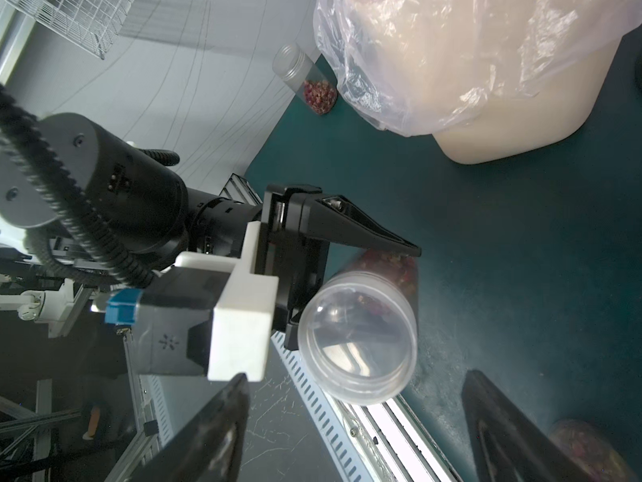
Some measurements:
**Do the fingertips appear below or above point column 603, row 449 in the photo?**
above

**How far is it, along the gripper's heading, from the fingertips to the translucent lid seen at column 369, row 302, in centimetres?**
4.1 centimetres

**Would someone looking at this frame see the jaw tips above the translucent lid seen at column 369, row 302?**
no

